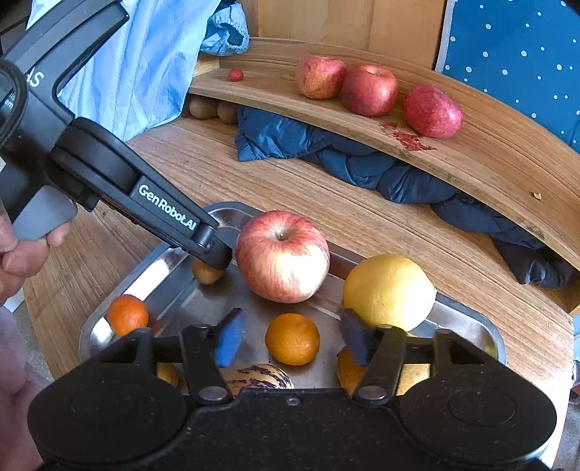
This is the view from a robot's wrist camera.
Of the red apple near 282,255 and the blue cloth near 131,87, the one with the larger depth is the blue cloth.
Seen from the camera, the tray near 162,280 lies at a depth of 211 mm.
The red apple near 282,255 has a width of 64 mm.
